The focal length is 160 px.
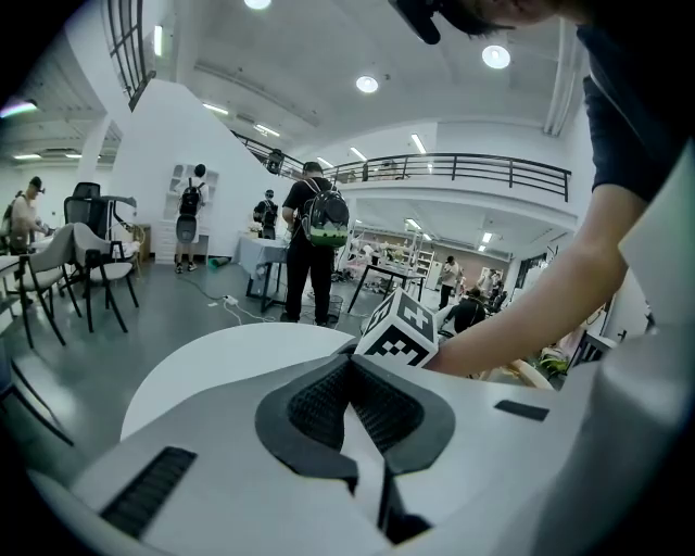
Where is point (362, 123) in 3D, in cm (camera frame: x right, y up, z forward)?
(55.7, 587.9, 505.1)

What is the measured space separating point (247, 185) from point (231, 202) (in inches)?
23.91

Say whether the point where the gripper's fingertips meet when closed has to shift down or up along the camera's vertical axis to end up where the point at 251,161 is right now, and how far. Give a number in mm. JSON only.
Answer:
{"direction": "up", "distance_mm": 2920}

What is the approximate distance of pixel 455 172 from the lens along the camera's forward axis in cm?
339.5

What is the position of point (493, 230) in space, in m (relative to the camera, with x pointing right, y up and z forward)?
(4.749, 1.422, 4.243)

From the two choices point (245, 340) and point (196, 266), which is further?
point (196, 266)

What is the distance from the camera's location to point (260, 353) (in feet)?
0.981

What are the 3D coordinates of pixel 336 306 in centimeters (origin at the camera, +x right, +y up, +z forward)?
(-15.2, -42.4, 211.3)

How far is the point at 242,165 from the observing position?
317.9cm

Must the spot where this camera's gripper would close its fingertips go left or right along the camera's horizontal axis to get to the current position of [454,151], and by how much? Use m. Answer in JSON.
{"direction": "right", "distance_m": 2.941}

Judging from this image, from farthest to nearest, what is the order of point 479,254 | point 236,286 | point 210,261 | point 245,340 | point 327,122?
point 479,254 → point 327,122 → point 210,261 → point 236,286 → point 245,340

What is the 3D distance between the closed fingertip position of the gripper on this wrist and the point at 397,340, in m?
0.068

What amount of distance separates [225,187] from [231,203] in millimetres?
416

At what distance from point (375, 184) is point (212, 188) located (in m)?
4.235

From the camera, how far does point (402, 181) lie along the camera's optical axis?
398.1 centimetres

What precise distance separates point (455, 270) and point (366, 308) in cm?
315.6

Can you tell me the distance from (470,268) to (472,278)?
1.697 feet

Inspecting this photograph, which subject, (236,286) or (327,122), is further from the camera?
(327,122)

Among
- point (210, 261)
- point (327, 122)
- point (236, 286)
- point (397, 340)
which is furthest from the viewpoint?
point (327, 122)

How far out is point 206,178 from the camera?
2.586 metres

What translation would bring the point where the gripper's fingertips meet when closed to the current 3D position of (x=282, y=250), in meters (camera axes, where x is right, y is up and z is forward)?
(-0.669, 0.298, 1.494)

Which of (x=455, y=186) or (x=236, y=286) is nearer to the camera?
(x=236, y=286)

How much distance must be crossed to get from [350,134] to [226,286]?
7.502 meters

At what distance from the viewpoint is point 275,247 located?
1.521 meters

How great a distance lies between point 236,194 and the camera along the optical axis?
10.853ft

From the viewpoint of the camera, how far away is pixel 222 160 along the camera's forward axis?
2727 mm

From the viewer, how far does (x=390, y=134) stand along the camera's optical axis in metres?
5.219
